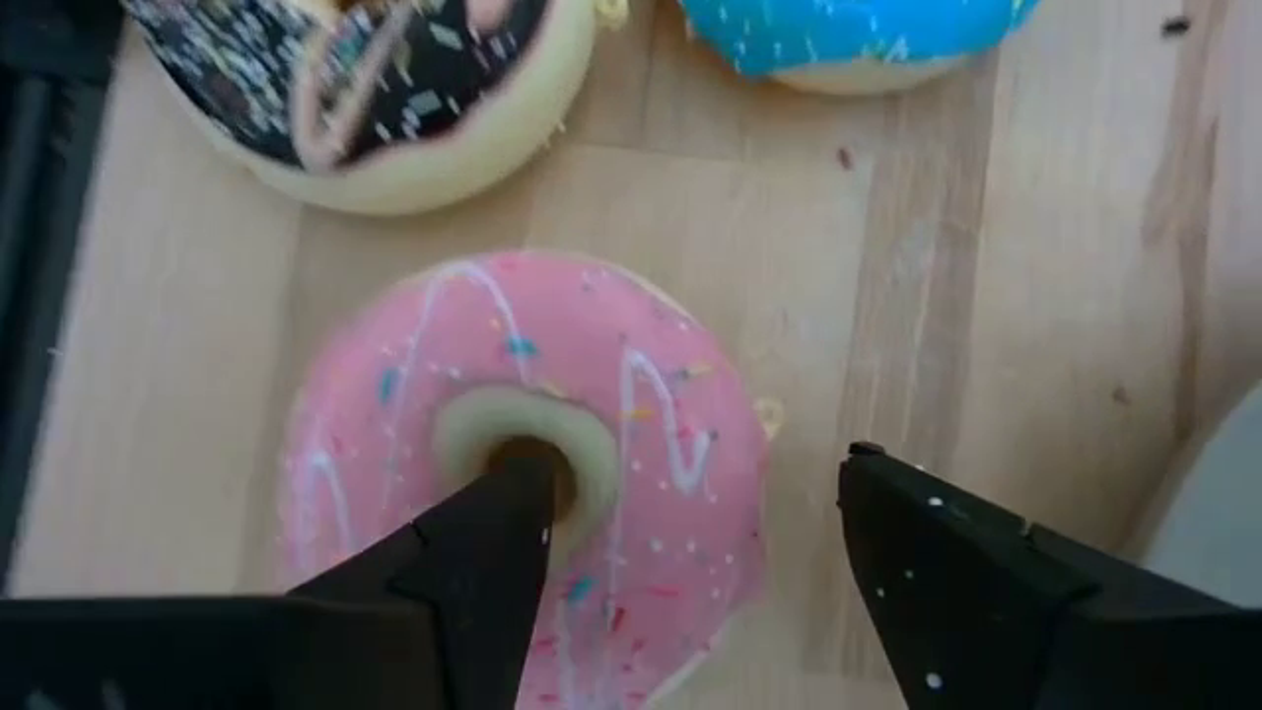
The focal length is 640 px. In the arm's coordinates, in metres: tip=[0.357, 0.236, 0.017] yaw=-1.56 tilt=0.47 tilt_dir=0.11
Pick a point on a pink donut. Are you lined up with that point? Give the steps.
Pink donut: at (537, 326)
Spot straight below the gripper: (696, 467)
Error right in the picture ≈ -0.025 m
Error up in the picture ≈ 0.022 m
Picture right, in the arm's axes = (cos(yaw), sin(yaw)) = (cos(-1.56), sin(-1.56)) = (0.011, -1.000)
Picture up, in the arm's axes = (-sin(yaw), cos(yaw)) = (1.000, 0.011)
Move = error right × picture right + error up × picture up = -0.025 × (0.011, -1.000) + 0.022 × (1.000, 0.011) = (0.022, 0.025) m
Target = tip + move = (0.357, 0.236) + (0.022, 0.025) = (0.379, 0.261) m
Distance to move = √(0.022² + 0.025²) = 0.033 m
Lined up (within 0.02 m)? 0.033 ≥ 0.02, so no
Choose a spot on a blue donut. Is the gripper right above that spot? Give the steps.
Blue donut: at (773, 36)
Spot straight below the gripper: (696, 467)
Error right in the picture ≈ 0.014 m
Error up in the picture ≈ 0.075 m
Picture right, in the arm's axes = (cos(yaw), sin(yaw)) = (cos(-1.56), sin(-1.56)) = (0.011, -1.000)
Picture up, in the arm's axes = (-sin(yaw), cos(yaw)) = (1.000, 0.011)
Move = error right × picture right + error up × picture up = 0.014 × (0.011, -1.000) + 0.075 × (1.000, 0.011) = (0.075, -0.013) m
Target = tip + move = (0.357, 0.236) + (0.075, -0.013) = (0.432, 0.223) m
Distance to move = √(0.075² + (-0.013)²) = 0.076 m
Lined up (within 0.02 m)? 0.076 ≥ 0.02, so no
